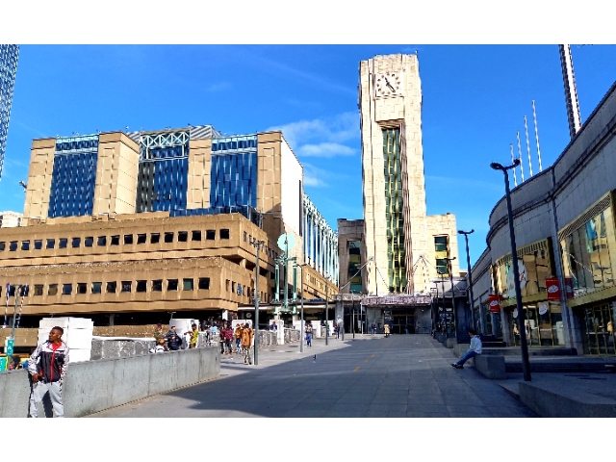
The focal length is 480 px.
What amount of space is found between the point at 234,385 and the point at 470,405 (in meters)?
7.39

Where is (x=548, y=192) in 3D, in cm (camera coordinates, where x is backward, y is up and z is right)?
(-2973, 242, 1491)

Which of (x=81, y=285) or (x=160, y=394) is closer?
(x=160, y=394)

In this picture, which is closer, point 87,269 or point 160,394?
point 160,394

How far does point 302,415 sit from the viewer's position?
9781 millimetres

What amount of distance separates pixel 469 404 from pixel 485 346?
21229mm

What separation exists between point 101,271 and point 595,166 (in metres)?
60.8

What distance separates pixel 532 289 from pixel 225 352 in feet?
68.3

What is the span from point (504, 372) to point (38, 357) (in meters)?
13.7

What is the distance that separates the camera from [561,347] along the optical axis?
27453 millimetres

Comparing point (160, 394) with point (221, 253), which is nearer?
point (160, 394)

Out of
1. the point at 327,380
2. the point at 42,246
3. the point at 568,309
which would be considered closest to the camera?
the point at 327,380

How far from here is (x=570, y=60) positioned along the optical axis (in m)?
45.1

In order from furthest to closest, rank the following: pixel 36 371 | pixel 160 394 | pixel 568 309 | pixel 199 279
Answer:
pixel 199 279
pixel 568 309
pixel 160 394
pixel 36 371

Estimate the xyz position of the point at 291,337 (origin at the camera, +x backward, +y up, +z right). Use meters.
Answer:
(-45.66, -10.14, -1.61)

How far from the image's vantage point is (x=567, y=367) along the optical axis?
17.3 metres

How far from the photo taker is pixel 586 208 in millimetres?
23406

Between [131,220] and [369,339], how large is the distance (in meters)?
41.3

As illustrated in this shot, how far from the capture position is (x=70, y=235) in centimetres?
7388

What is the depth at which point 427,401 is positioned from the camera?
1140cm

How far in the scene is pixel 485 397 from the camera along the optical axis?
11914mm

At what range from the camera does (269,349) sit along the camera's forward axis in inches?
1384

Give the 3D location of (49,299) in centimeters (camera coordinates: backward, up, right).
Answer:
(-6662, -957, -3595)
